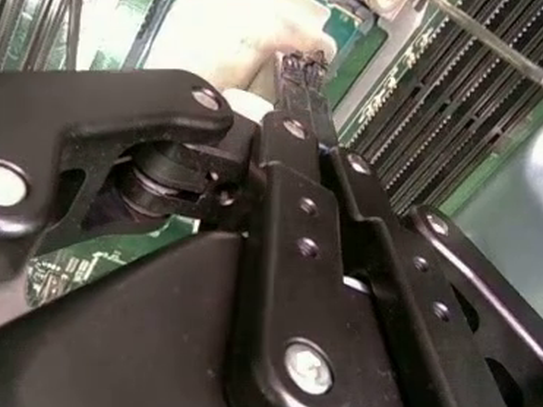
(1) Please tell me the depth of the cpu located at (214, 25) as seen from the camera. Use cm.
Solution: It's 15.0 cm away.
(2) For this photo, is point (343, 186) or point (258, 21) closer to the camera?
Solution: It looks like point (343, 186) is nearer.
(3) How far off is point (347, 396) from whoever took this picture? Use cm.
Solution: That's 6.9 cm.
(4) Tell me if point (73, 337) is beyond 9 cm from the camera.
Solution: no
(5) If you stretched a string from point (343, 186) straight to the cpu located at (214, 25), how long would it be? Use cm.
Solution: Roughly 5.9 cm in a straight line.
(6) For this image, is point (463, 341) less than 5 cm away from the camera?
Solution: no
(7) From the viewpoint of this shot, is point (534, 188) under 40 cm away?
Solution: yes
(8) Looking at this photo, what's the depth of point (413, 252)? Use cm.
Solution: 10.6 cm, roughly.
